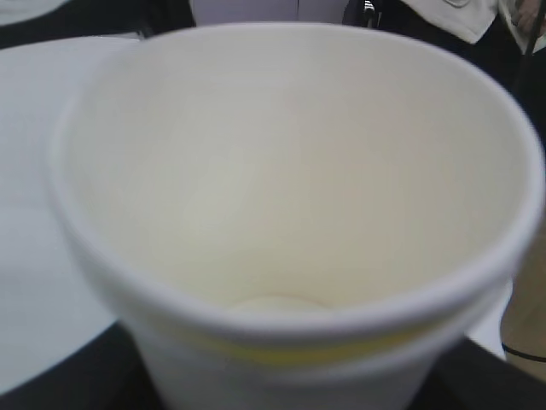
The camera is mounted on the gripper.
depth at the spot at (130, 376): 7.0cm
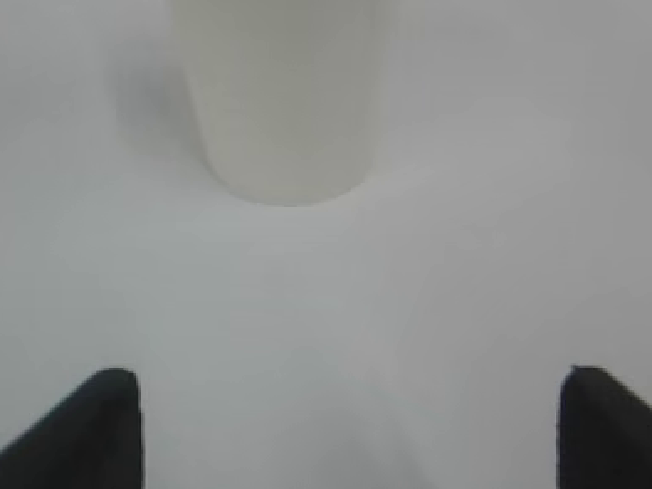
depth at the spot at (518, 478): 18.1cm
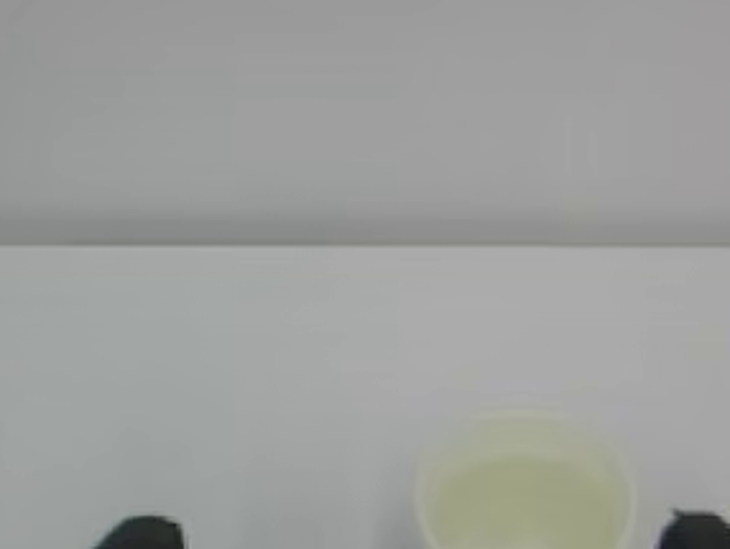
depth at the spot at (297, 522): 51.0cm
